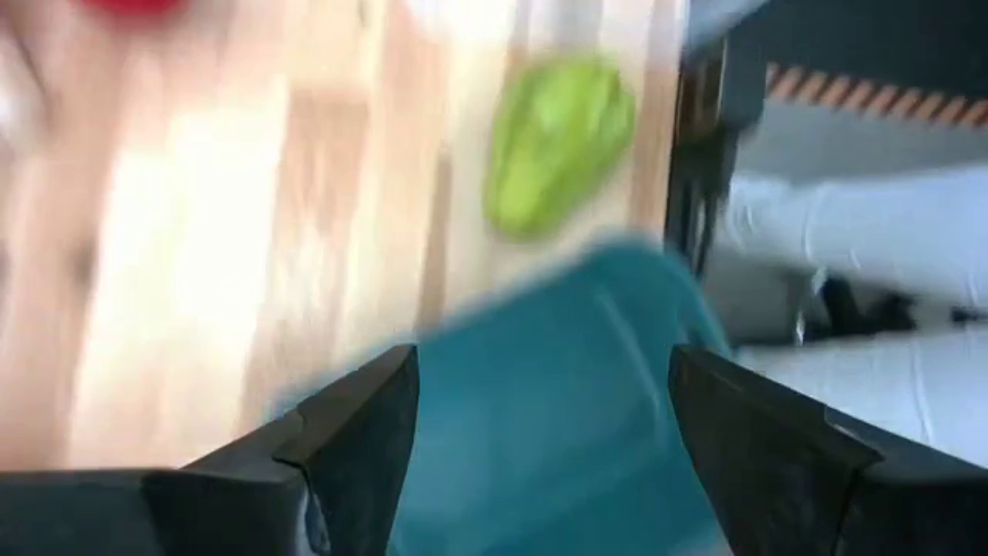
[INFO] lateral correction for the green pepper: right
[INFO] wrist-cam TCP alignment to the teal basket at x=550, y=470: 2.0 cm to the right, 14.8 cm down
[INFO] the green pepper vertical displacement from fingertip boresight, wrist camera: 4.6 cm up
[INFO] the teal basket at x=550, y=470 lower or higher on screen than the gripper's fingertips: lower
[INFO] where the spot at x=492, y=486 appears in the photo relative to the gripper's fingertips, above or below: below
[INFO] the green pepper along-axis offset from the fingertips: 16.3 cm
